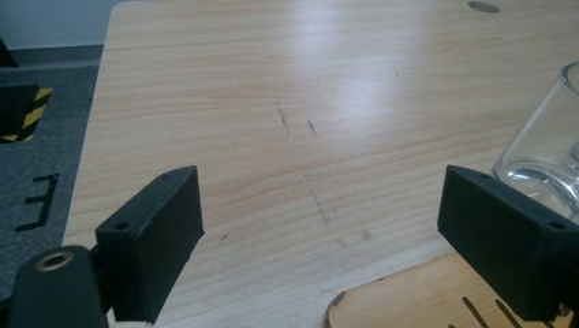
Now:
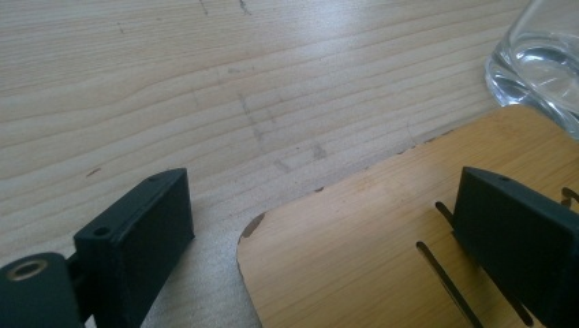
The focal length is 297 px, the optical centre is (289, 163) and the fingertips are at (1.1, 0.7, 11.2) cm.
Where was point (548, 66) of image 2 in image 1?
[532, 183]
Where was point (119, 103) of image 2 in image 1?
[236, 193]
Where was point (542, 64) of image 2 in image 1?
[528, 182]
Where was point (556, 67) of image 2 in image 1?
[539, 184]
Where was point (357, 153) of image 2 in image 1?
[392, 238]
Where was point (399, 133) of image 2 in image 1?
[421, 225]
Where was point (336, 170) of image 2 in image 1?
[378, 248]
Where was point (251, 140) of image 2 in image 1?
[321, 224]
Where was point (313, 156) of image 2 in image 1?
[362, 238]
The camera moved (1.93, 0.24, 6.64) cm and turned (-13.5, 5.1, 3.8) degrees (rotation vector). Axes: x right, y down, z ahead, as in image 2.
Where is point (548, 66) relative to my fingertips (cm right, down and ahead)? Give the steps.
Same point in image 1: (532, 183)
Lens distortion: small
Without the rotation = (532, 183) rotated by (13.5, -5.1, -3.8) degrees = (493, 99)
Disparity in x = 493 - 548 = -55 px
Pixels from centre = 493 - 289 = 204 px
Depth = (focal length * move right - pixels from centre * move ahead) / disparity = (297 * 1.93 - 204 * 6.64) / (-55) = (573.21 - 1354.56) / (-55) = -781.35 / (-55) = 14.2 cm
Right of the camera = (x - centre x) * depth / focal length = (548 - 289) * 14.2 / 297 = 12.4 cm
Down from the camera = (y - centre y) * depth / focal length = (66 - 163) * 14.2 / 297 = -4.6 cm
From the fingertips = (right, down, depth) - fingertips = (12.4, -4.6, 14.2) - (1.1, 0.7, 11.2) = (11.3, -5.3, 3.0) cm
Between the fingers? no
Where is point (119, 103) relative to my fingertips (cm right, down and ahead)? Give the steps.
Same point in image 1: (236, 193)
Lens distortion: small
Without the rotation = (236, 193) rotated by (13.5, -5.1, -3.8) degrees = (208, 127)
Disparity in x = 208 - 119 = 89 px
Pixels from centre = 208 - 289 = -81 px
Depth = (focal length * move right - pixels from centre * move ahead) / disparity = (297 * 1.93 - (-81) * 6.64) / 89 = (573.21 - (-537.84)) / 89 = 1111.05 / 89 = 12.5 cm
Right of the camera = (x - centre x) * depth / focal length = (119 - 289) * 12.5 / 297 = -7.2 cm
Down from the camera = (y - centre y) * depth / focal length = (103 - 163) * 12.5 / 297 = -2.5 cm
From the fingertips = (right, down, depth) - fingertips = (-7.2, -2.5, 12.5) - (1.1, 0.7, 11.2) = (-8.3, -3.2, 1.3) cm
Between the fingers? no
